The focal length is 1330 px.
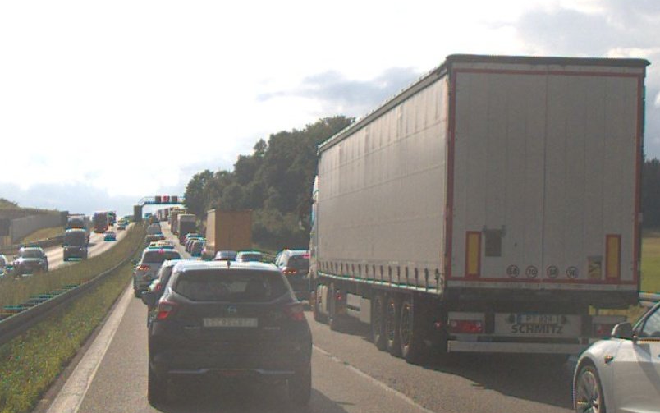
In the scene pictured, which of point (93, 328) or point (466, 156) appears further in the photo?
point (93, 328)

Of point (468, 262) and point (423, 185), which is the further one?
point (423, 185)

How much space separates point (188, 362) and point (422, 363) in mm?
6868

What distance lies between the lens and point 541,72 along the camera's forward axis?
693 inches

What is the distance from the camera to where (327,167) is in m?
29.9

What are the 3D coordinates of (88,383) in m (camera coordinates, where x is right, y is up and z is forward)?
(-2.89, -2.03, 15.67)

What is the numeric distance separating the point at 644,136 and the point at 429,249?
3085mm

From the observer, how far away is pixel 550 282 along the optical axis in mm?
17581

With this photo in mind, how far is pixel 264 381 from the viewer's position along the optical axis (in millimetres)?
14212

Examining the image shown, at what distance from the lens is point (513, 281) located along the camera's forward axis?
17.5m

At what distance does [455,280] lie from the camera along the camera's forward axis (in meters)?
17.5

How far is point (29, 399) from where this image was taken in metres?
13.0

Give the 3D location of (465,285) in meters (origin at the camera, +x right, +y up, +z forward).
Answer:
(1.73, -0.98, 17.38)

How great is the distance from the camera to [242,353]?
13444mm

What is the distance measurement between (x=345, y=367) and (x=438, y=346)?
1586 millimetres

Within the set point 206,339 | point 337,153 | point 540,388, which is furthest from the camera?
point 337,153

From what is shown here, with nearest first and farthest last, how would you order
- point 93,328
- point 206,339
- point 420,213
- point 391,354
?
1. point 206,339
2. point 420,213
3. point 391,354
4. point 93,328

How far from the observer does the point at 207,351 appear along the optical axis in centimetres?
1352

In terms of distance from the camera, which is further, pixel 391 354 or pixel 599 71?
pixel 391 354

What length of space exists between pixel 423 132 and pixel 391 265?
2.71 m

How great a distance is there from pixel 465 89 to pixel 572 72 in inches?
54.0

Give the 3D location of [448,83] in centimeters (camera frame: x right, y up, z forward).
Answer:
(152, 151, 1745)

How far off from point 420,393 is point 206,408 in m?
3.04
